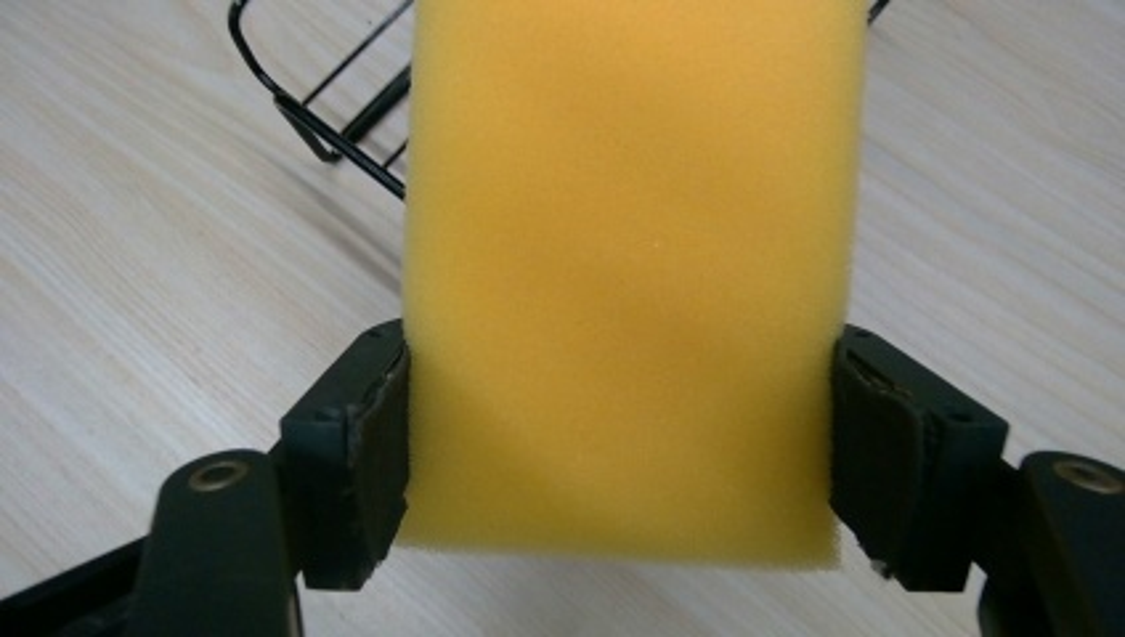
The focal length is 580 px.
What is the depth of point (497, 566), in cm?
17.9
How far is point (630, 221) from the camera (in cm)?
8.8
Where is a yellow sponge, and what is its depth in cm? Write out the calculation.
Location: (635, 128)
Edge pixels: (408, 265), (845, 284)
Span in the image = √((845 - 408)² + (284 - 265)²) = 437 px
True span ≈ 6.8 cm
Depth = focal length × true span / span in the image = 580 × 6.8 / 437 = 9.0 cm
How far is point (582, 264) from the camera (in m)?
0.089
